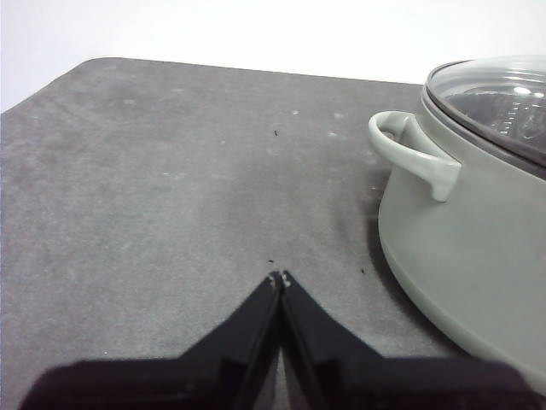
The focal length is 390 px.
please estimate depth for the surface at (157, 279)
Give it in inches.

I'd estimate 11.1 inches.

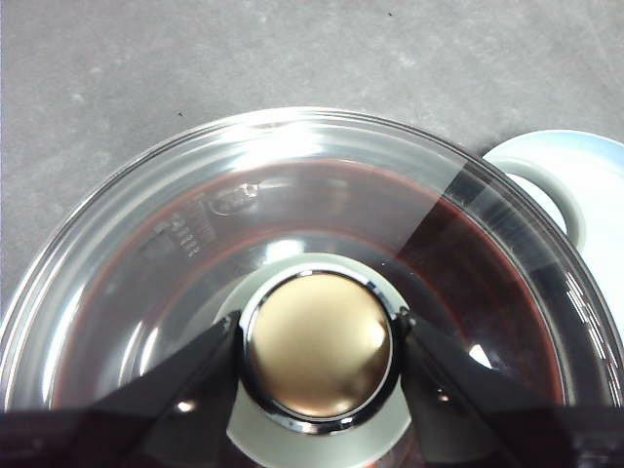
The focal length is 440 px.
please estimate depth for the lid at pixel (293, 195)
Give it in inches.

I'd estimate 9.1 inches.

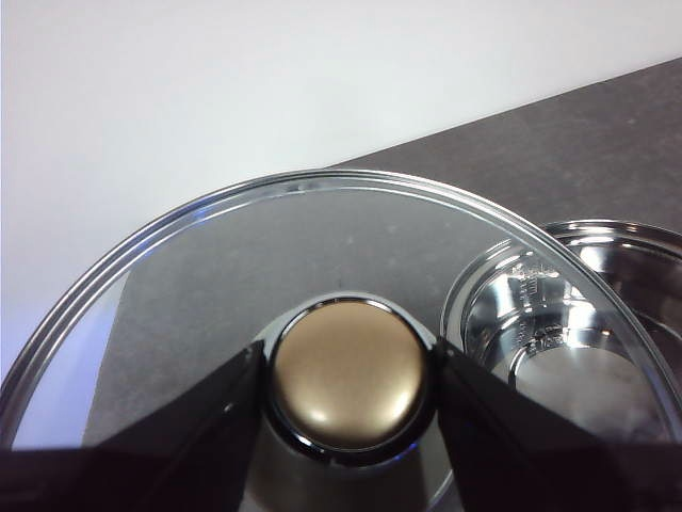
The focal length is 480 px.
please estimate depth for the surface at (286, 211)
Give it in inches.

I'd estimate 32.0 inches.

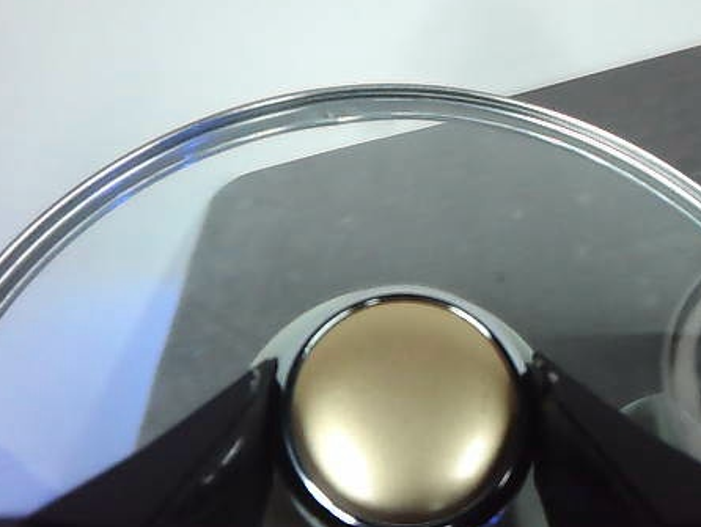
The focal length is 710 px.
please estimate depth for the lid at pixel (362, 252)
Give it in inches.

I'd estimate 28.7 inches.

